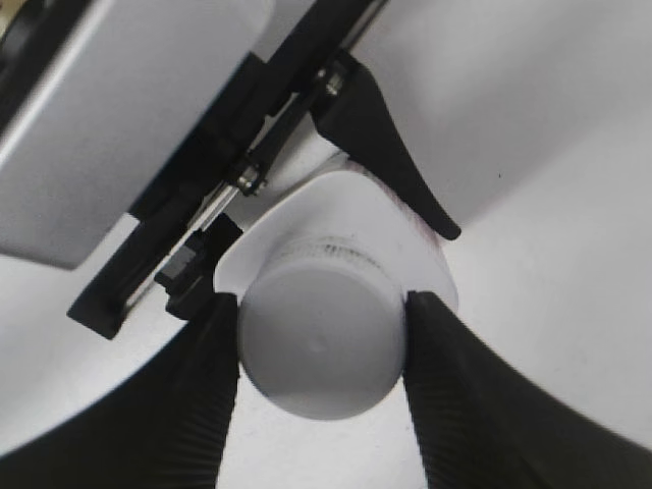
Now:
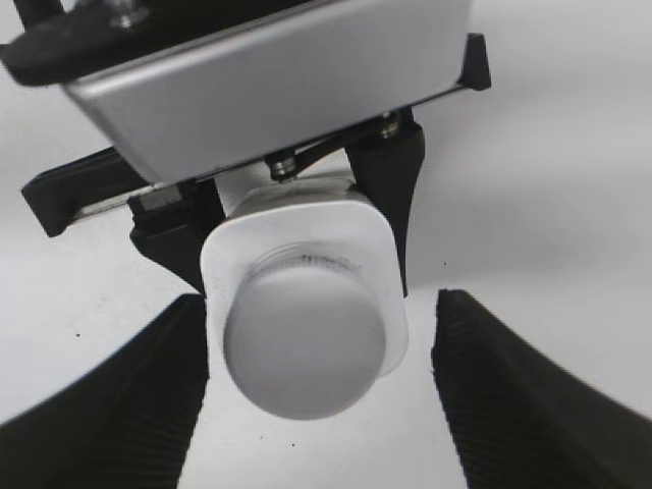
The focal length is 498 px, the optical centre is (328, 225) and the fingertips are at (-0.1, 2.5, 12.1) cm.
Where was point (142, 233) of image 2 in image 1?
[174, 300]
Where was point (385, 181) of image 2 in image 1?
[360, 135]
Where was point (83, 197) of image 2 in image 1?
[119, 292]
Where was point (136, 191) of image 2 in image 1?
[158, 265]
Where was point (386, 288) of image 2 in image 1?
[397, 244]
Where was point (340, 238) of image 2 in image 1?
[320, 218]
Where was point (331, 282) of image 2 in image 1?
[312, 271]
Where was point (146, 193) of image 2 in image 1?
[165, 264]
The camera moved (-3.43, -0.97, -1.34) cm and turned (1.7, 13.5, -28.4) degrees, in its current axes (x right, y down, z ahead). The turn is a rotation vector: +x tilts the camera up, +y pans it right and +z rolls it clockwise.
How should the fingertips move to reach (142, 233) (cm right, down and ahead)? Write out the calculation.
Match in image 1: (174, 300)
Lens distortion: small
Corrected for the turn = (174, 300) rotated by (-1.7, -13.5, 28.4) degrees = (13, 201)
Parallax in x = 13 - 142 = -129 px
Pixels from centre = 13 - 328 = -315 px
Depth = (focal length × move right - pixels from centre × move ahead) / parallax = (498 × (-3.43) - (-315) × (-1.34)) / (-129) = (-1708.14 - 422.1) / (-129) = -2130.24 / (-129) = 16.5 cm
Right of the camera = (x - centre x) × depth / focal length = (142 - 328) × 16.5 / 498 = -6.2 cm
Down from the camera = (y - centre y) × depth / focal length = (233 - 225) × 16.5 / 498 = 0.3 cm
From the fingertips = (right, down, depth) - fingertips = (-6.2, 0.3, 16.5) - (-0.1, 2.5, 12.1) = (-6.1, -2.2, 4.4) cm
Is that point where the fingertips would close? no
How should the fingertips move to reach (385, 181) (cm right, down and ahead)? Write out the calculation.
Match in image 1: (360, 135)
Lens distortion: small
Corrected for the turn = (360, 135) rotated by (-1.7, -13.5, 28.4) degrees = (282, 147)
Parallax in x = 282 - 385 = -103 px
Pixels from centre = 282 - 328 = -46 px
Depth = (focal length × move right - pixels from centre × move ahead) / parallax = (498 × (-3.43) - (-46) × (-1.34)) / (-103) = (-1708.14 - 61.64) / (-103) = -1769.78 / (-103) = 17.2 cm
Right of the camera = (x - centre x) × depth / focal length = (385 - 328) × 17.2 / 498 = 2.0 cm
Down from the camera = (y - centre y) × depth / focal length = (181 - 225) × 17.2 / 498 = -1.5 cm
From the fingertips = (right, down, depth) - fingertips = (2.0, -1.5, 17.2) - (-0.1, 2.5, 12.1) = (2.1, -4.0, 5.1) cm
Is that point where the fingertips would close? no
